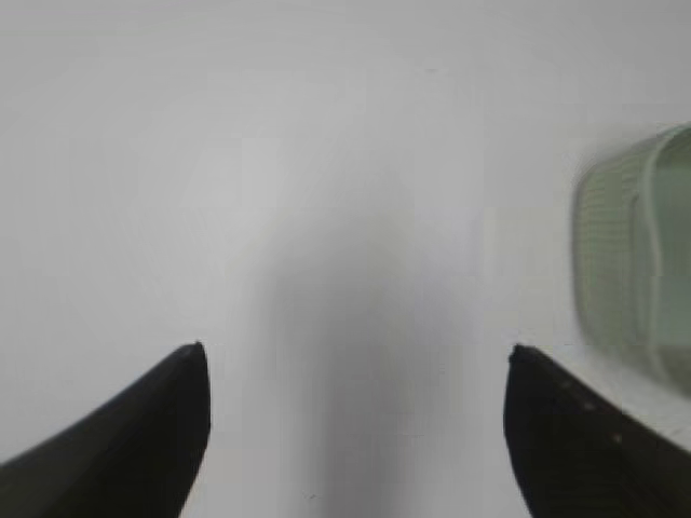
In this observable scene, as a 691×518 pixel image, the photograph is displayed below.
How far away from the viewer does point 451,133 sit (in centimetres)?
36.7

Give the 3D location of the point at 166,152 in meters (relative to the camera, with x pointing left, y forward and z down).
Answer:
(0.116, 0.345, -0.057)

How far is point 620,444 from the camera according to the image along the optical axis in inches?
3.11

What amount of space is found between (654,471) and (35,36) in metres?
0.39

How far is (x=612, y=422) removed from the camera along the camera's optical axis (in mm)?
85

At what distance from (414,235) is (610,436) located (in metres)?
0.28

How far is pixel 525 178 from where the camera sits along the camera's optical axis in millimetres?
373

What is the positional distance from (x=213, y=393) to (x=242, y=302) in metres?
0.06

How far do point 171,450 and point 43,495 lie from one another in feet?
0.11

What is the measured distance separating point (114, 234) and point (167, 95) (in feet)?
0.32

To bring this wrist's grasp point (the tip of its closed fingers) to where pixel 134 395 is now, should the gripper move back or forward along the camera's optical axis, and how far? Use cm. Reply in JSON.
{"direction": "back", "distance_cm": 2.7}

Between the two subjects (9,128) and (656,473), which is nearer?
(656,473)

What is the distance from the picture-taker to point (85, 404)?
0.34 m

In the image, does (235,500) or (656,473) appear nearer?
(656,473)

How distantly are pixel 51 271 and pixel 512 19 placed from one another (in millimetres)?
349

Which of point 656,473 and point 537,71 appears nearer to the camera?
point 656,473

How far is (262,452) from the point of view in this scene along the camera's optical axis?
35.2 cm

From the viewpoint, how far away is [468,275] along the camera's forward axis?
36.9 cm

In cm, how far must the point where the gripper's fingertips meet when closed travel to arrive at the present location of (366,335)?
24.2

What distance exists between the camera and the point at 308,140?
35.6 cm

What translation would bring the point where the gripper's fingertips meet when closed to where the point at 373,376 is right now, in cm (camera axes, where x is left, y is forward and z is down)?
(-1.6, 24.0, 6.0)

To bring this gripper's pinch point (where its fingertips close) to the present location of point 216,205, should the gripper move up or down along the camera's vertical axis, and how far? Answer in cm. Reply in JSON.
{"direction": "up", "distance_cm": 5.5}

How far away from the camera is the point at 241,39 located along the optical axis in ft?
1.15

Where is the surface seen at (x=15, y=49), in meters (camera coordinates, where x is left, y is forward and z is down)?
(0.206, 0.334, -0.120)

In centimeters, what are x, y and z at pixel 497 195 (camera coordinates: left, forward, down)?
(-10.6, 37.1, -3.2)
